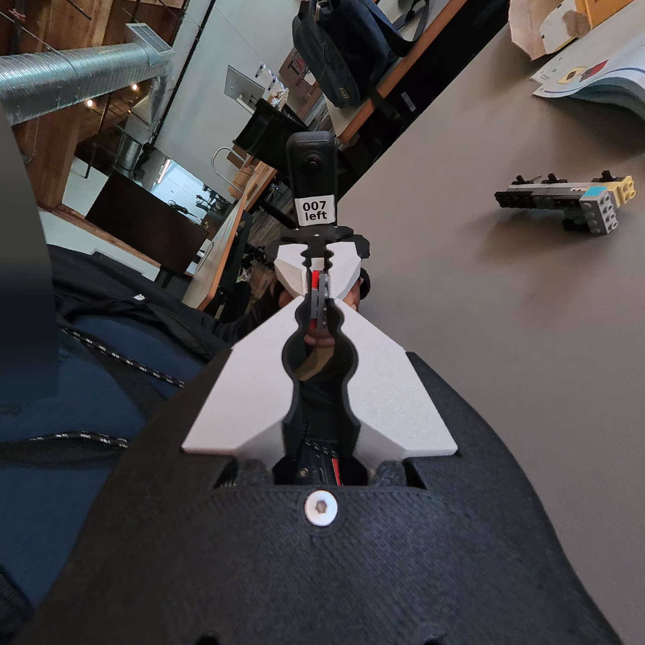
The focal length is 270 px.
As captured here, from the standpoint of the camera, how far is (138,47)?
380.9 centimetres

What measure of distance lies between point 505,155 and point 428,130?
18.1 cm

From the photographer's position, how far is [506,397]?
180mm

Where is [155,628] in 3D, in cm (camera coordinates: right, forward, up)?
(-2.3, 3.8, -4.2)

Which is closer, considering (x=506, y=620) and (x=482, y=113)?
(x=506, y=620)

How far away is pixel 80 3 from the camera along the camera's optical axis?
3003mm

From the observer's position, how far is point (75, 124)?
3.689 metres

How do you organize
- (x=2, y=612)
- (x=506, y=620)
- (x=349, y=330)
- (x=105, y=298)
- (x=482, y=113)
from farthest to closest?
(x=482, y=113) → (x=105, y=298) → (x=2, y=612) → (x=349, y=330) → (x=506, y=620)

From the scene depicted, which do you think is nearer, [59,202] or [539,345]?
[539,345]

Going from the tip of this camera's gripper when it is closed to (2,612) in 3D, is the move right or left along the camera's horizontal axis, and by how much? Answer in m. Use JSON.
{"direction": "left", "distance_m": 0.163}

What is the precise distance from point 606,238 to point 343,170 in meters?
1.340

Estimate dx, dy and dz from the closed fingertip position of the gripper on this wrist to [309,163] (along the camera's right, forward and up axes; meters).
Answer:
(-0.010, 0.090, 0.128)

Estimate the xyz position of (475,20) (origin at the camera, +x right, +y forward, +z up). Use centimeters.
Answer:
(41.0, 72.4, 80.7)

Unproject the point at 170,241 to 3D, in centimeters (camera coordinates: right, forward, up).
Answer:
(-115.4, 205.9, 61.5)

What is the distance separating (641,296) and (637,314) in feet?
0.037

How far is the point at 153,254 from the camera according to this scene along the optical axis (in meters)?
2.042

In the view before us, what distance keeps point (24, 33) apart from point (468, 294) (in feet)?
17.125

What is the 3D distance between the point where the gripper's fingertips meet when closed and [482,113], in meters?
0.358

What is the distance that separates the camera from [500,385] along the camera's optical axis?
0.609 feet

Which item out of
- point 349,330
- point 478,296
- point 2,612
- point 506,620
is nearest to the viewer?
point 506,620

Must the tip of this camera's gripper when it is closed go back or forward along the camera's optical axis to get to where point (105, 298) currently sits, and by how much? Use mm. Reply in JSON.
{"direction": "forward", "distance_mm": 153}

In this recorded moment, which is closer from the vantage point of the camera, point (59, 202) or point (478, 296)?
point (478, 296)

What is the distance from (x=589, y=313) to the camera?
0.547 feet

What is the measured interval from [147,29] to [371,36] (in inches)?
225.88

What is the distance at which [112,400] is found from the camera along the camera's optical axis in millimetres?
226

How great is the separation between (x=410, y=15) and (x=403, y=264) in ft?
3.460

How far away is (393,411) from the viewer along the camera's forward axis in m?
0.074
